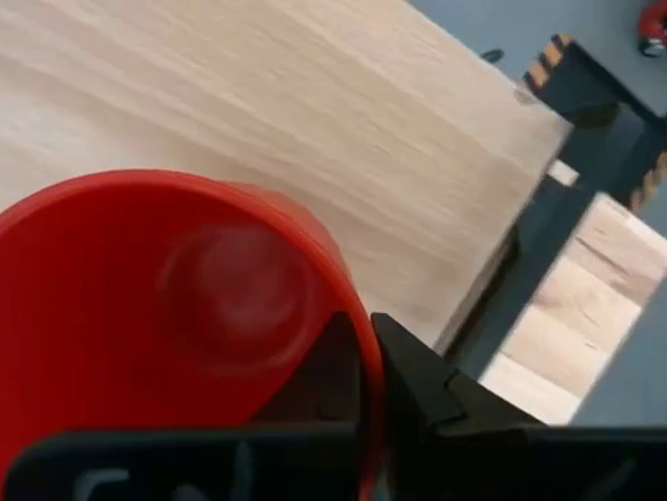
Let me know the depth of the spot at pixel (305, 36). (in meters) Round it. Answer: 0.16 meters
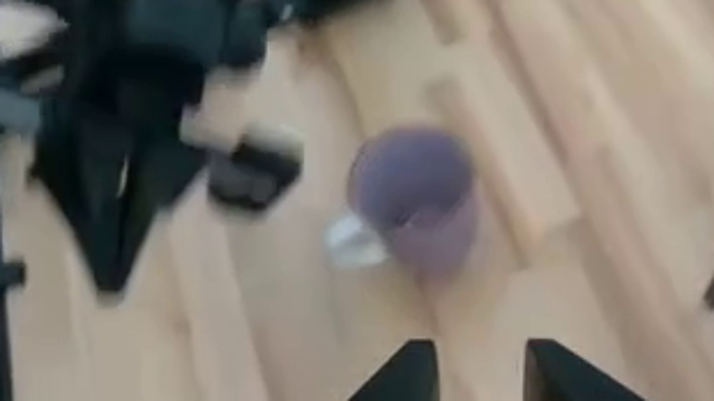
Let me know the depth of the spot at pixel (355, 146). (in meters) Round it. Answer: 0.66 meters
